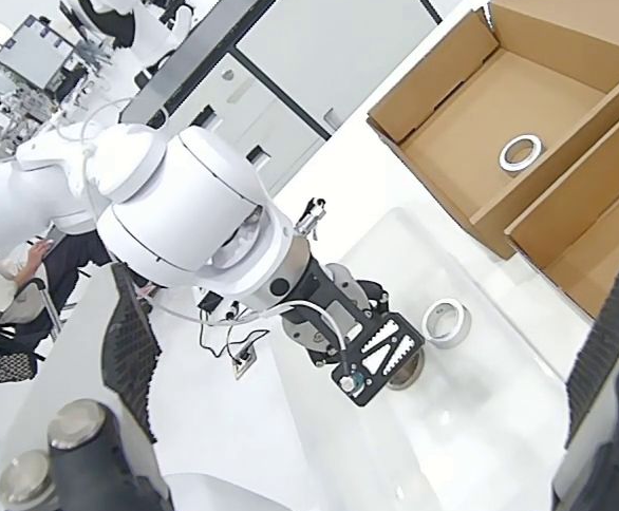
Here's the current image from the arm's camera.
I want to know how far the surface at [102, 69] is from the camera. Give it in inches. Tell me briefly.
175.5 inches.
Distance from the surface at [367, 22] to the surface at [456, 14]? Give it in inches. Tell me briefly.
Approximately 9.6 inches.
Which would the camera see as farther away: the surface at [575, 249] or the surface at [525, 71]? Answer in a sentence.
The surface at [525, 71] sits farther back.
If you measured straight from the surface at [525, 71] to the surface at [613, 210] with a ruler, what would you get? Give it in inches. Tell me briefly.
Approximately 10.8 inches.
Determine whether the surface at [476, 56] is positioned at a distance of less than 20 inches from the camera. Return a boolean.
False
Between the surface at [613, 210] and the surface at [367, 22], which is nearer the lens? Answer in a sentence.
The surface at [613, 210] is closest.
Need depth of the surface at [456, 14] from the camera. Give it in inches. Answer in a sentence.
It's roughly 31.4 inches from the lens.
